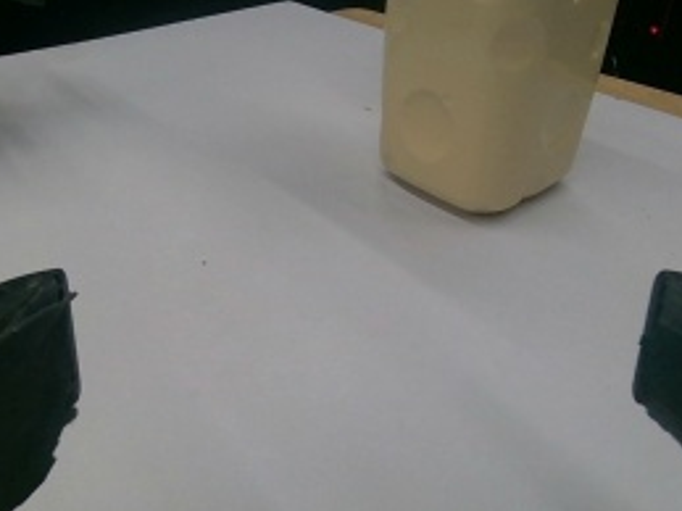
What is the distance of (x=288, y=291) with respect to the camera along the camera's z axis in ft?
0.78

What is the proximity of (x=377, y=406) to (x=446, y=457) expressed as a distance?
27mm

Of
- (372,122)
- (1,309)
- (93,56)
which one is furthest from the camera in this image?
(93,56)

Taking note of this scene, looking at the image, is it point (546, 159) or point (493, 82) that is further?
point (546, 159)

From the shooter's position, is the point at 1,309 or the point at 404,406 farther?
the point at 404,406

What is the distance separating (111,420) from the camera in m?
0.18

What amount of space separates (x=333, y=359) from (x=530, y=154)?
0.13 m

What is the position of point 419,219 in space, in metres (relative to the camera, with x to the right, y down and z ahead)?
(0.038, -0.017, 0.282)

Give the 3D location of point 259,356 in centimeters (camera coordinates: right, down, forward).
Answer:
(-3.0, 3.7, 20.7)

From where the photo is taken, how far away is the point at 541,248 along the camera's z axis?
26.4 cm

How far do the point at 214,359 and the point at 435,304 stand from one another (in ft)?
0.29

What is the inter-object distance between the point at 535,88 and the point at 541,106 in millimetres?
11

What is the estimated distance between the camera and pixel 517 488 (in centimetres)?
16.7

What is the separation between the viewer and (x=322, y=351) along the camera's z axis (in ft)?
0.69

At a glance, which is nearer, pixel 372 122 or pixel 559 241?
pixel 559 241

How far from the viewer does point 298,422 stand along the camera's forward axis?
7.24 inches

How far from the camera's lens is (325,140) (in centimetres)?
35.5

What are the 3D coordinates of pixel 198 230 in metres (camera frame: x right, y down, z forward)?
(-0.069, -0.012, 0.273)

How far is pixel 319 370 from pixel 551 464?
0.08 meters

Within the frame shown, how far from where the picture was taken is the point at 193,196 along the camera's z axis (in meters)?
0.30

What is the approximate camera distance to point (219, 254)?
257 millimetres

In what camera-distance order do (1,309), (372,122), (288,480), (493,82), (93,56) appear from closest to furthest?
(1,309), (288,480), (493,82), (372,122), (93,56)

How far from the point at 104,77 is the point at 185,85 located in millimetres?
73
